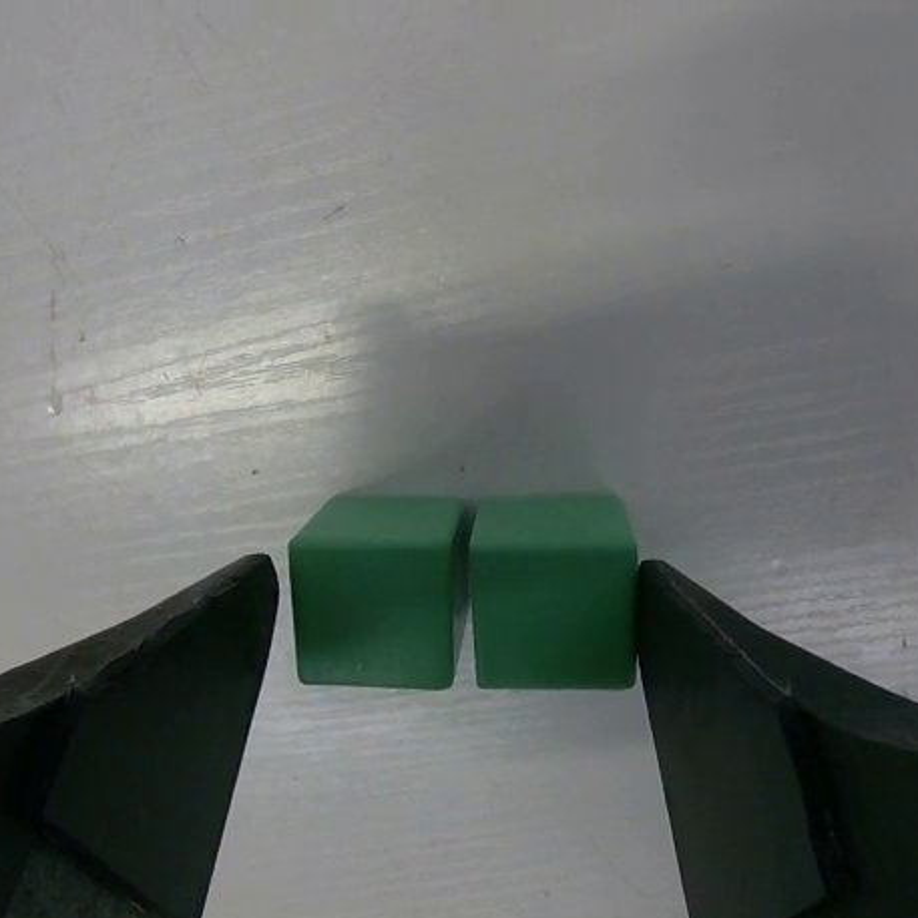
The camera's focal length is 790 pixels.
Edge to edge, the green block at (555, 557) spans 2.8 centimetres.
